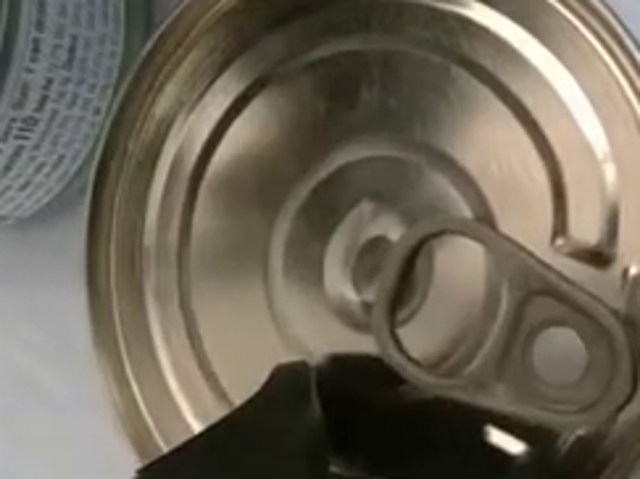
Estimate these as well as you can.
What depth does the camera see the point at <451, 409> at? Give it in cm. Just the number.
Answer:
10.3
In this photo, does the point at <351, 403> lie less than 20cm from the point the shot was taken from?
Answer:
yes
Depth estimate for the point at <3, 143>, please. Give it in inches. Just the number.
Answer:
6.8
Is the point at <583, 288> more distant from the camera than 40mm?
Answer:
yes
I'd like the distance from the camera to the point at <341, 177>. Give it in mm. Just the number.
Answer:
114
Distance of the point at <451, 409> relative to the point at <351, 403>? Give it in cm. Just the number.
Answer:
1.4
